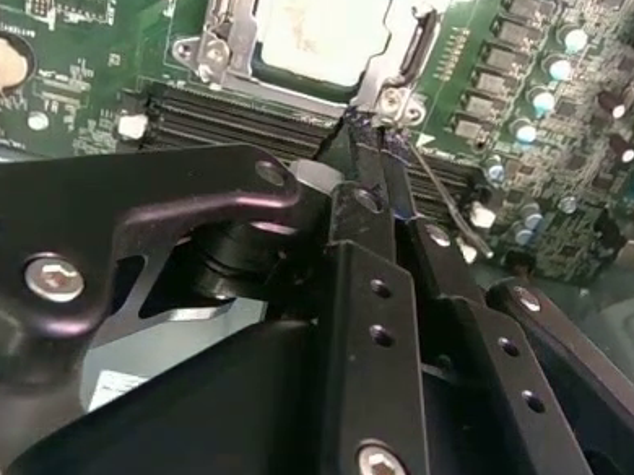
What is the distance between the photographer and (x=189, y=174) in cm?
9.8

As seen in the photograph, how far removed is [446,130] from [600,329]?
99mm

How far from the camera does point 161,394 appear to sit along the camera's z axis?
69 mm

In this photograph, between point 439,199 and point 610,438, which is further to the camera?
point 439,199

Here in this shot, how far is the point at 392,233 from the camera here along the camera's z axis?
0.386 feet

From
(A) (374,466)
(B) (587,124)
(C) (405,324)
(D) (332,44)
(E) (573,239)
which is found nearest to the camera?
(A) (374,466)

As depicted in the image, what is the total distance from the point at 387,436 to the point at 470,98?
20.3cm

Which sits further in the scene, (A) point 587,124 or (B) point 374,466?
(A) point 587,124

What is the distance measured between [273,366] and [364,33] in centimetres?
17.8

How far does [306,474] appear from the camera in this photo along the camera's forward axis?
0.065 metres

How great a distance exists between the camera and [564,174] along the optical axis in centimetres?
27.6

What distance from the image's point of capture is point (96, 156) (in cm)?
8.8

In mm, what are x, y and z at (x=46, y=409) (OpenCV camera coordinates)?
(-28, 18, 69)

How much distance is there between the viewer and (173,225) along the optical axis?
0.092 metres

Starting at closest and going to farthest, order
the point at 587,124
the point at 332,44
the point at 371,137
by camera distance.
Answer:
the point at 371,137 < the point at 332,44 < the point at 587,124

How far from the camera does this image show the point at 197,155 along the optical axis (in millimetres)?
103

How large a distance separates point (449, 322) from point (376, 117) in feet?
0.546

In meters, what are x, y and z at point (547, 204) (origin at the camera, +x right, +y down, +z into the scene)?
(0.102, -0.015, 0.285)

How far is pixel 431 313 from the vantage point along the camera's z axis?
0.347 feet

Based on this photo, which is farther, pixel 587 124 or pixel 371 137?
pixel 587 124

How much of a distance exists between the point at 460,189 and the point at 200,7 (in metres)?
0.130

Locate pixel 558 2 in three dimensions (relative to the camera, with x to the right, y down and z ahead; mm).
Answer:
(89, -87, 232)
